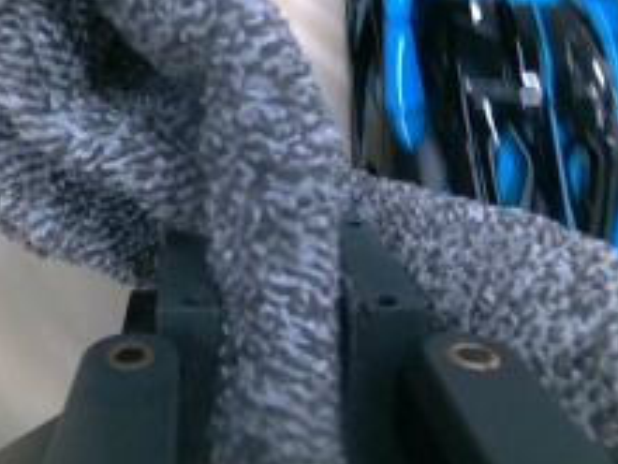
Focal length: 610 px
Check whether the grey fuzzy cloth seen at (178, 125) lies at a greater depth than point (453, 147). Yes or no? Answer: No
